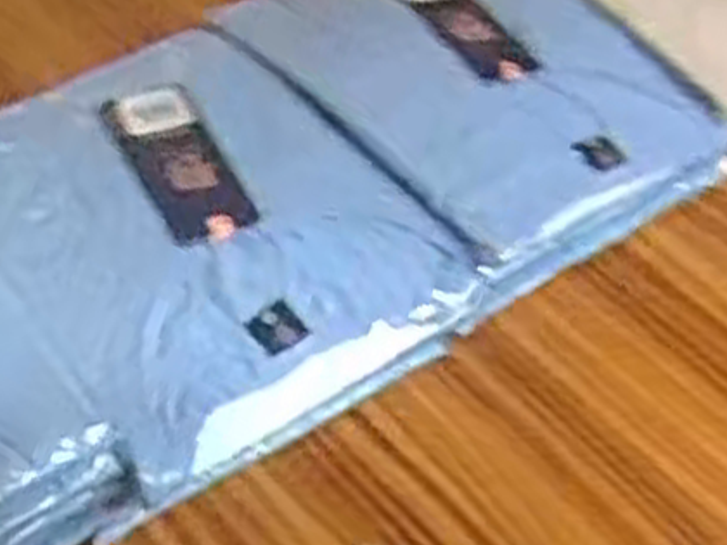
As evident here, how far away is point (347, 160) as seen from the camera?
2.335 feet

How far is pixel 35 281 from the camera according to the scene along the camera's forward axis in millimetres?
616

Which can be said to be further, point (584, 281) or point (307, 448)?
point (584, 281)

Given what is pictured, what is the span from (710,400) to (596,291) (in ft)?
0.281

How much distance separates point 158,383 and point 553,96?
284 millimetres

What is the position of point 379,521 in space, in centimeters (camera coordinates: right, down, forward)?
(0.8, 11.8, 65.0)

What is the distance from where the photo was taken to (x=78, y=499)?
0.582 meters

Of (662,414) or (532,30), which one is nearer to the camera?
(662,414)

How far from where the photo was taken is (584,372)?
0.717 metres

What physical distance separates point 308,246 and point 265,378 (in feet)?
0.236

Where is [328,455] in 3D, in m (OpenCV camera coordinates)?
(-0.017, 0.090, 0.671)

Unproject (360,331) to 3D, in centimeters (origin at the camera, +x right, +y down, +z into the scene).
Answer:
(-0.1, 2.8, 65.6)

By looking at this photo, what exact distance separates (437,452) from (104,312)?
179 mm

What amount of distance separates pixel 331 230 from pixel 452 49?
147 mm

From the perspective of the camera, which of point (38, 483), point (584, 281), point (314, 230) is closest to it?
point (38, 483)

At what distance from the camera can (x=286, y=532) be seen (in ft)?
2.108

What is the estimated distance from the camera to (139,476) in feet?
1.937

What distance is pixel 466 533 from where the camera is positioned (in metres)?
0.650

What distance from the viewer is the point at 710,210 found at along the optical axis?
0.818 meters

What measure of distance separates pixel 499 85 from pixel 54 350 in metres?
0.296

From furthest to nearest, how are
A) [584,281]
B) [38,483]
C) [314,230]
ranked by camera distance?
[584,281]
[314,230]
[38,483]

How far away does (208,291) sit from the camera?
639 millimetres

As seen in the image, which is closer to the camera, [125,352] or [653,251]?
[125,352]
